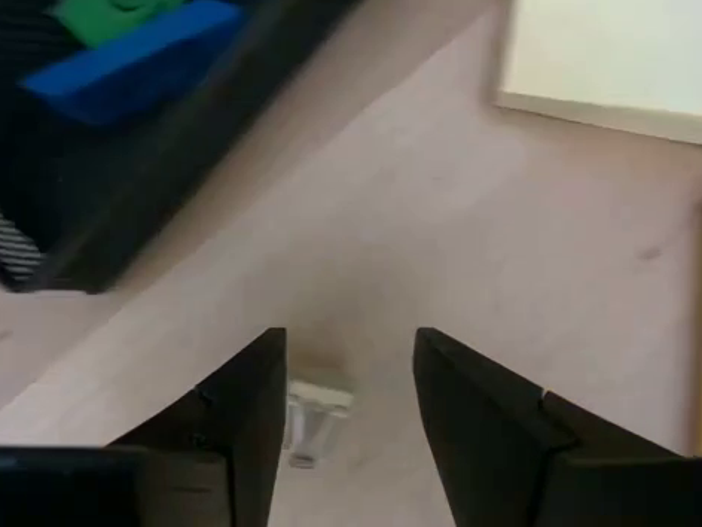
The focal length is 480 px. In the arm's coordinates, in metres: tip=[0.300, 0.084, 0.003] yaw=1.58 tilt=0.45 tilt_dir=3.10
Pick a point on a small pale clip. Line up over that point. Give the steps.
Small pale clip: pixel (311, 417)
Going straight down, the gripper lands at: (332, 344)
Offset right in the image ≈ -0.005 m
Offset up in the image ≈ -0.018 m
Image right, in the arm's axes = (cos(yaw), sin(yaw)) = (cos(1.58), sin(1.58)) = (-0.009, 1.000)
Image up, in the arm's axes = (-sin(yaw), cos(yaw)) = (-1.000, -0.009)
Move = offset right × image right + offset up × image up = -0.005 × (-0.009, 1.000) + (-0.018) × (-1.000, -0.009) = (0.018, -0.005) m
New position = tip + move = (0.300, 0.084) + (0.018, -0.005) = (0.318, 0.079) m
Distance to move = √(0.018² + (-0.005)²) = 0.019 m
Lined up before moving (within 0.02 m)? 0.019 < 0.02, so yes
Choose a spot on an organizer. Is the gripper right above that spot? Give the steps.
Organizer: pixel (67, 186)
Going straight down, the gripper lands at: (332, 344)
Offset right in the image ≈ -0.066 m
Offset up in the image ≈ 0.039 m
Image right, in the arm's axes = (cos(yaw), sin(yaw)) = (cos(1.58), sin(1.58)) = (-0.009, 1.000)
Image up, in the arm's axes = (-sin(yaw), cos(yaw)) = (-1.000, -0.009)
Move = offset right × image right + offset up × image up = -0.066 × (-0.009, 1.000) + 0.039 × (-1.000, -0.009) = (-0.038, -0.066) m
New position = tip + move = (0.300, 0.084) + (-0.038, -0.066) = (0.262, 0.018) m
Distance to move = √((-0.038)² + (-0.066)²) = 0.076 m
Lined up (within 0.02 m)? 0.076 ≥ 0.02, so no
